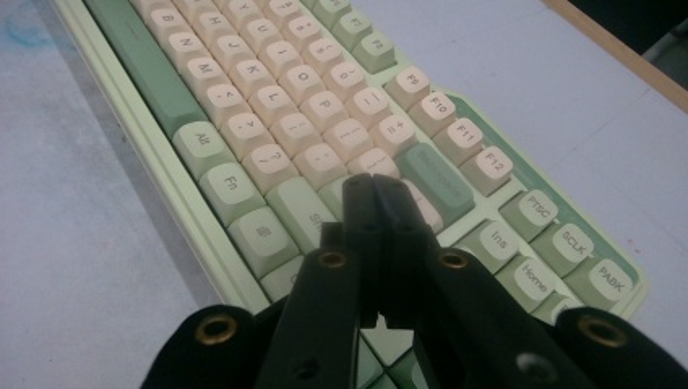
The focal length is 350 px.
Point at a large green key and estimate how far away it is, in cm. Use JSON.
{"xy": [435, 183], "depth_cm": 14.8}
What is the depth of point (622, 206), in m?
0.222
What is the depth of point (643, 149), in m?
0.261
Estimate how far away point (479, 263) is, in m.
0.072
